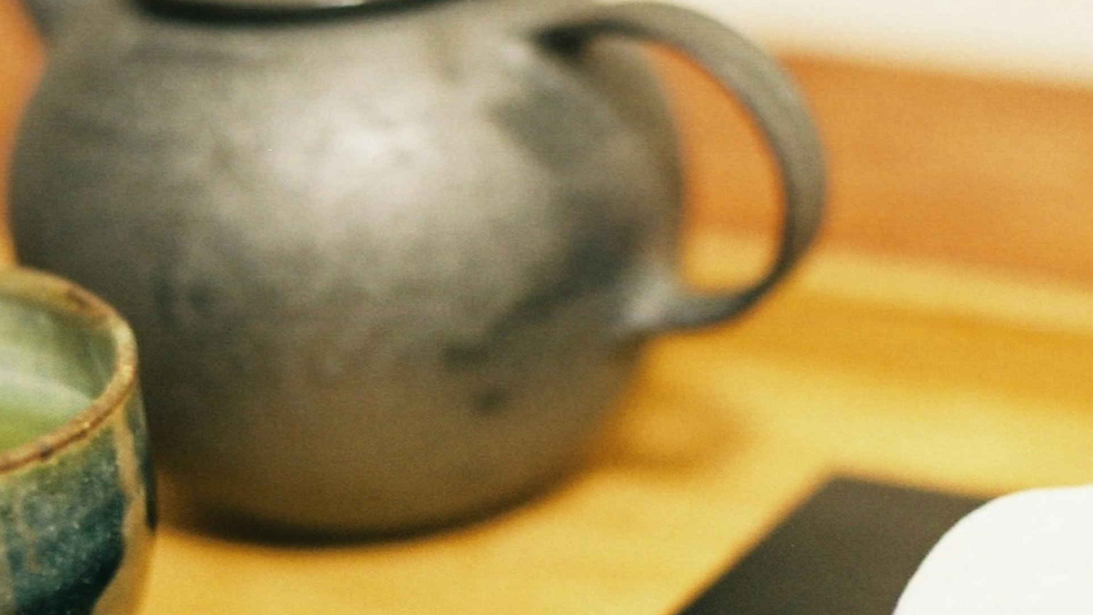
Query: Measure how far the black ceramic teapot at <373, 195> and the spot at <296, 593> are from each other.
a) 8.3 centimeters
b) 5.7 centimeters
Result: a
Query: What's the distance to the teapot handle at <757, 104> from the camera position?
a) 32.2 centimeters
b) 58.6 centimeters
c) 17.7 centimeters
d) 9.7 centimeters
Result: b
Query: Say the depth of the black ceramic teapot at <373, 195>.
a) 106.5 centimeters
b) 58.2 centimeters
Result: b
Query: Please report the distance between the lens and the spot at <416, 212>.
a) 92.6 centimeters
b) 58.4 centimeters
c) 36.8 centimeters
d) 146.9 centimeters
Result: b
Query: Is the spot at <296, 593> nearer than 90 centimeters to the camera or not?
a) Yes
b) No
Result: a
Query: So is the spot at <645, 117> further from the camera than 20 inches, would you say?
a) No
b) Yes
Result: b
